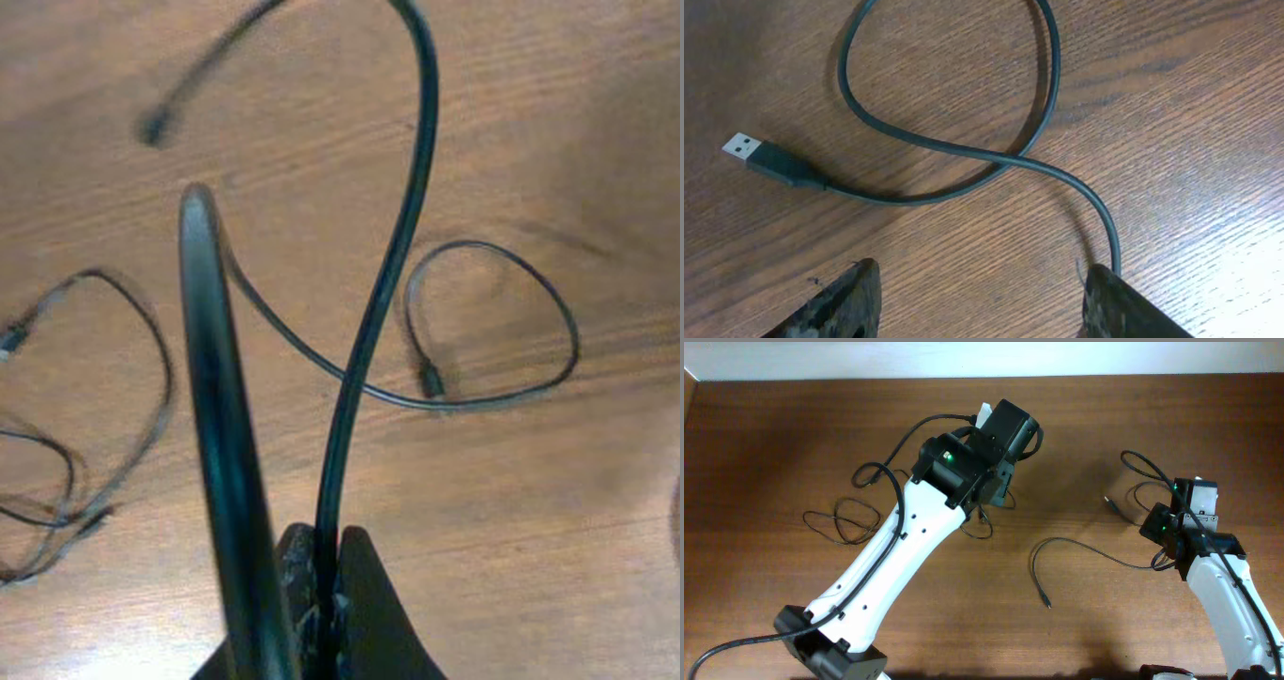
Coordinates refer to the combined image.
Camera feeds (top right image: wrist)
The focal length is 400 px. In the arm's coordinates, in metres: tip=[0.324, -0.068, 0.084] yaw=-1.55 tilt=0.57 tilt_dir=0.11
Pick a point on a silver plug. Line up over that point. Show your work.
Silver plug: at (750, 149)
Spot straight below the gripper: (997, 236)
Error right in the picture ≈ -0.122 m
Error up in the picture ≈ 0.041 m
Picture right, in the arm's axes = (cos(yaw), sin(yaw)) = (cos(-1.55), sin(-1.55)) = (0.021, -1.000)
Picture up, in the arm's axes = (-sin(yaw), cos(yaw)) = (1.000, 0.021)
Move = error right × picture right + error up × picture up = -0.122 × (0.021, -1.000) + 0.041 × (1.000, 0.021) = (0.038, 0.123) m
New position = tip + move = (0.324, -0.068) + (0.038, 0.123) = (0.362, 0.055) m
Length of the move = √(0.038² + 0.123²) = 0.129 m
Already lined up (within 0.02 m)? 0.129 ≥ 0.02, so no
